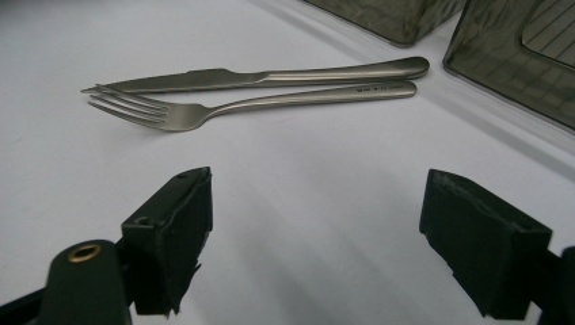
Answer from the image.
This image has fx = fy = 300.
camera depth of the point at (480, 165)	14.9 cm
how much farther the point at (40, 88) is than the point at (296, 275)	9.1 cm
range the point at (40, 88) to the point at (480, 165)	29.3 cm
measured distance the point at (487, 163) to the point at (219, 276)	14.2 cm
